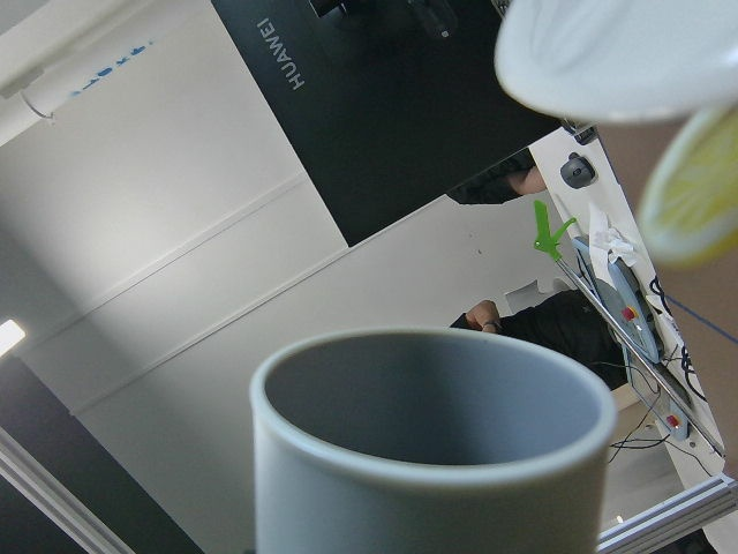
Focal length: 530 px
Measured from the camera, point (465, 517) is 0.08 m away.
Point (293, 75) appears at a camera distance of 0.71 m.
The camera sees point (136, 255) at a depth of 2.72 m.
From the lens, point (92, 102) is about 2.50 m away.
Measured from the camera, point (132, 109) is 2.51 m away.
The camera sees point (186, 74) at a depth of 2.47 m.
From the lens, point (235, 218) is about 2.67 m away.
